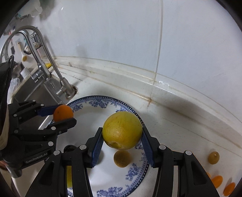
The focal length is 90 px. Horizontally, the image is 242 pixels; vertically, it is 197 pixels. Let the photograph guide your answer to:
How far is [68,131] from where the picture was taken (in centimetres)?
16.1

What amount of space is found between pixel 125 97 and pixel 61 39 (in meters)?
0.317

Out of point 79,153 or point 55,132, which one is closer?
point 79,153

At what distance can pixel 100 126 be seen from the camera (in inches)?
6.51

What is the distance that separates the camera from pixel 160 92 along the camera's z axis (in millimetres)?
168

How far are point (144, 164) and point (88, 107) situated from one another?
15.4cm

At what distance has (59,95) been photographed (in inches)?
8.42

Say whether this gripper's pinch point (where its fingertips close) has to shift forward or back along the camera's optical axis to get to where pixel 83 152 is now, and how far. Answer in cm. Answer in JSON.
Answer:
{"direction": "back", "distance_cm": 6.5}

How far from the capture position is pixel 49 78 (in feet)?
1.138

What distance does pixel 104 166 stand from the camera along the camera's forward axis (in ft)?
0.399

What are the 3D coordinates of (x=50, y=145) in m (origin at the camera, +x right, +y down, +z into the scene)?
(-0.081, 0.047, 0.073)

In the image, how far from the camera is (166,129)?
156 mm

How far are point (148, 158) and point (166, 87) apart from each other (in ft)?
0.434

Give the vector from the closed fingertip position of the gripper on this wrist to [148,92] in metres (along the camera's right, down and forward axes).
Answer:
(0.052, -0.061, 0.056)

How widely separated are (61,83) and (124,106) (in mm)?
188

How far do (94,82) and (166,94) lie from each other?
0.631ft

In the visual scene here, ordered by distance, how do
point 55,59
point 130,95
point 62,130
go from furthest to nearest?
point 55,59 → point 130,95 → point 62,130

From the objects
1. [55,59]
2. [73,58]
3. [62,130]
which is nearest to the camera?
[62,130]

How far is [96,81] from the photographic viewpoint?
10.01 inches

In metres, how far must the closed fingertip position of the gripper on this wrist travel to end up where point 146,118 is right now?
0.064

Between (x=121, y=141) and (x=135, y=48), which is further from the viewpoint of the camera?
(x=135, y=48)

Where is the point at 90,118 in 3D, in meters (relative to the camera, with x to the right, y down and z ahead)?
(-0.063, 0.028, 0.177)

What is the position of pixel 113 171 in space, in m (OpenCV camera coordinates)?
(-0.014, 0.104, 0.116)

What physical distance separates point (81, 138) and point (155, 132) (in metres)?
0.138

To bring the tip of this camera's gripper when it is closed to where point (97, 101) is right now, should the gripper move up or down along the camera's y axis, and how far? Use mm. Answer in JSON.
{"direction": "up", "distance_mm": 42}

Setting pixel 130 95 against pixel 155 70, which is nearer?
pixel 155 70

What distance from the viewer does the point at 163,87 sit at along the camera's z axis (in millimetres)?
159
